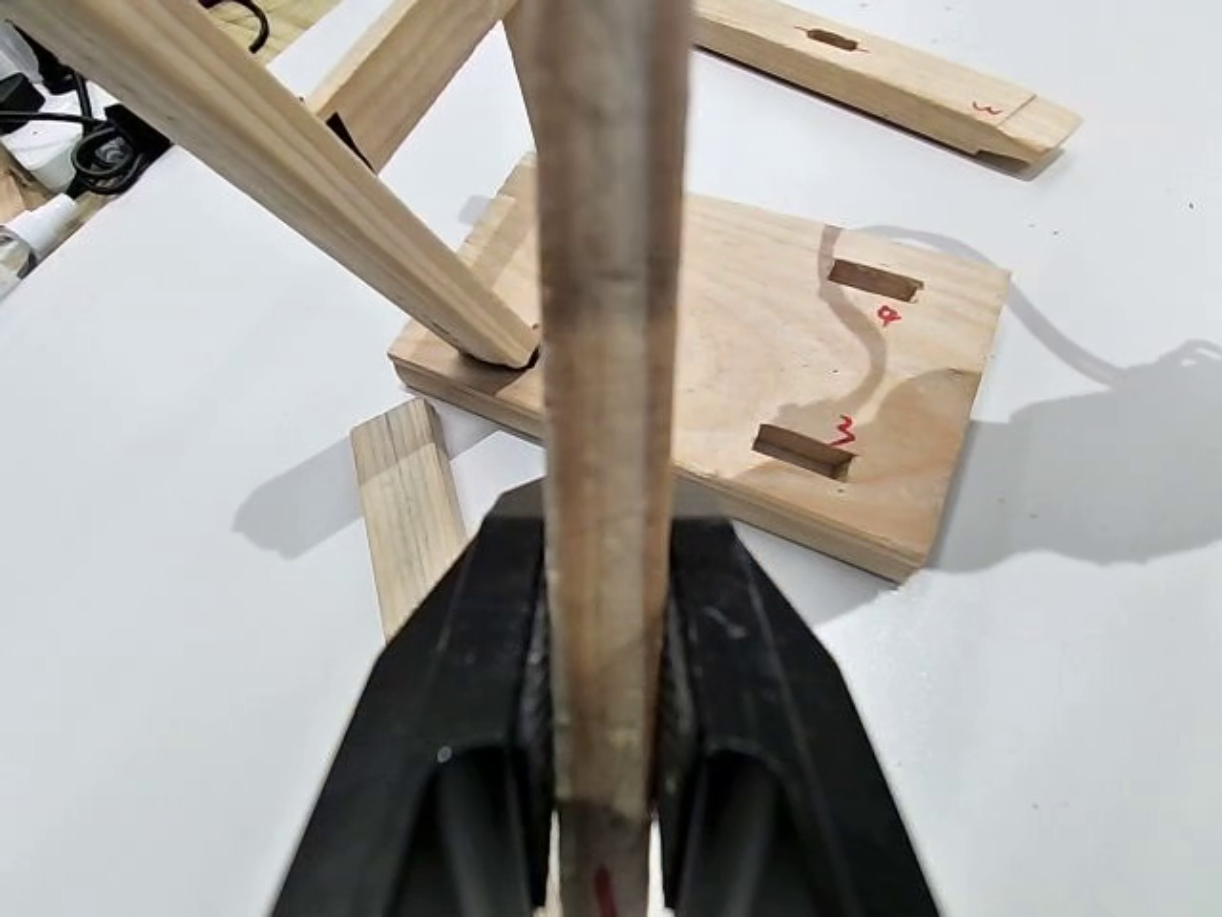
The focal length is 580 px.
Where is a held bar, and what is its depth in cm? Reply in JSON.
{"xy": [608, 287], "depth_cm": 4.9}
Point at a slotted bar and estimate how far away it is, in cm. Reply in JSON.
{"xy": [888, 79], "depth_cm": 31.0}
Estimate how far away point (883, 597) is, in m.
0.221
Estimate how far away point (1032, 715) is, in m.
0.200
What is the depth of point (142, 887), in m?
0.211
